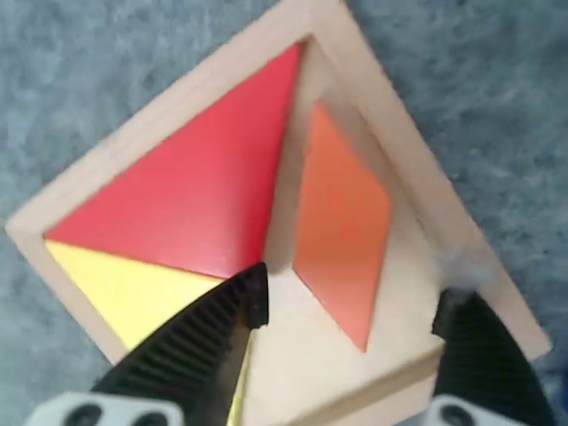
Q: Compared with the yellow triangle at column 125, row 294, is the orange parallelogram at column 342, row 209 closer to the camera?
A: yes
